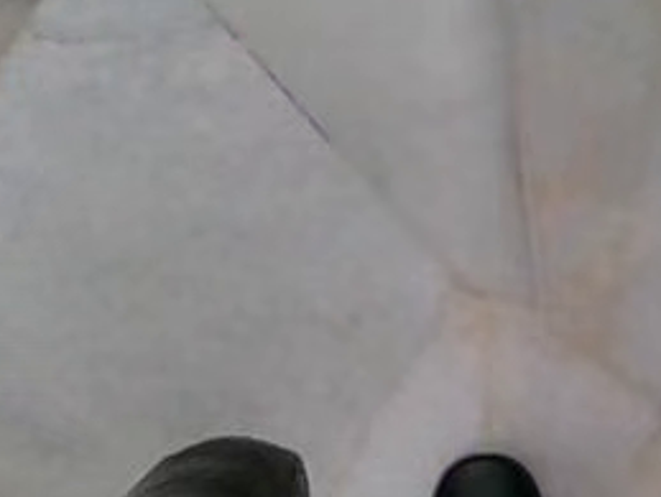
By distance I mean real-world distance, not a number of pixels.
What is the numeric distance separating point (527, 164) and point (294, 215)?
149 millimetres

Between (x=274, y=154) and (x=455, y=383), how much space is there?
0.185m

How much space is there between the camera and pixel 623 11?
2.108 feet

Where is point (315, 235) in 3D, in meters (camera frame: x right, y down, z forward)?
(-0.008, -0.007, 0.663)

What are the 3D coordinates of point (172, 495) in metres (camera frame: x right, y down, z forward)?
(-0.012, 0.019, 0.081)

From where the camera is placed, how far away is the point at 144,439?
0.668 meters

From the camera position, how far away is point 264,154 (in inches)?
26.62

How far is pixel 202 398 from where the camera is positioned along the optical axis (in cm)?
66.4

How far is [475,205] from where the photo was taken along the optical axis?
645mm

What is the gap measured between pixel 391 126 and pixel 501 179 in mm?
77

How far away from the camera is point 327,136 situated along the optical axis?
0.669 m

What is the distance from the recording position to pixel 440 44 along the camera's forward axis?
2.175 feet

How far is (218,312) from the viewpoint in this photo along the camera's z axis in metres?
0.669

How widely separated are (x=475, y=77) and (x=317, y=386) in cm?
21.7

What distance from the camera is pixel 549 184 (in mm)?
637

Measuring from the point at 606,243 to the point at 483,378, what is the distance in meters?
0.113

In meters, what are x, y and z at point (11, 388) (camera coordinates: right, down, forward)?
(-0.201, 0.092, 0.690)

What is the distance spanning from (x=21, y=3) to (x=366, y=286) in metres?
0.290
